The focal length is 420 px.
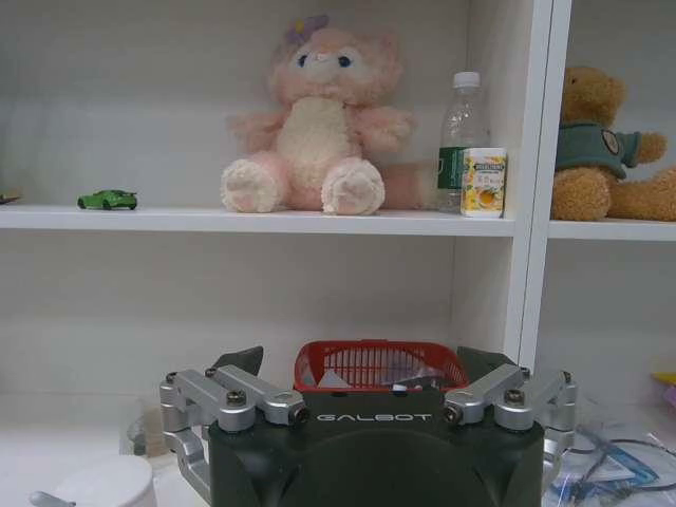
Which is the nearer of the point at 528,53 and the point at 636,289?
the point at 528,53

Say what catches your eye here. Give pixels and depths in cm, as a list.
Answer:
- pink bear [313, 116]: 55.1 cm
- green car [108, 200]: 50.6 cm

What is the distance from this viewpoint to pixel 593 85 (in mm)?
552

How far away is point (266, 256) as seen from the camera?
0.711 metres

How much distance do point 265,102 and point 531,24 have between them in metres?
0.397

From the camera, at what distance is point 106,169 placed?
2.253ft

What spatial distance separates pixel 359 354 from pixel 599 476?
373 mm

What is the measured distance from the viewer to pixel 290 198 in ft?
1.801

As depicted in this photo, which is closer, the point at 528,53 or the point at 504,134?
the point at 528,53

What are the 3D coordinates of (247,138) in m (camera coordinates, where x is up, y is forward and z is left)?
(0.167, 0.575, 0.127)

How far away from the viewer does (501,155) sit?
0.474 m

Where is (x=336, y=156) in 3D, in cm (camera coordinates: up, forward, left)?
(13.3, 53.8, 0.4)

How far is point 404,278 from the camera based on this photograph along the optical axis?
0.716m

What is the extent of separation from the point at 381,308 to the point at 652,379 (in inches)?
20.07

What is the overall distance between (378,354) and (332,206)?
343 mm

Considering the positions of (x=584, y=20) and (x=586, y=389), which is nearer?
(x=584, y=20)

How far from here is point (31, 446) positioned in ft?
2.011

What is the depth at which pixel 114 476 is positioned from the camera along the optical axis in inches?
15.99
